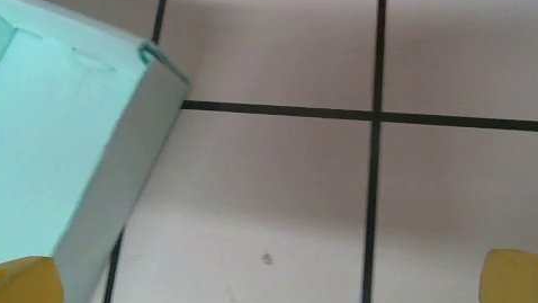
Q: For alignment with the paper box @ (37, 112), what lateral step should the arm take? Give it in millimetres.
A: Left 105 millimetres.
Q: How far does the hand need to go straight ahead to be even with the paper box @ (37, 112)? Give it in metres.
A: 0.116 metres.
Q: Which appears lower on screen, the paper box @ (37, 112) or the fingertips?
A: The fingertips.
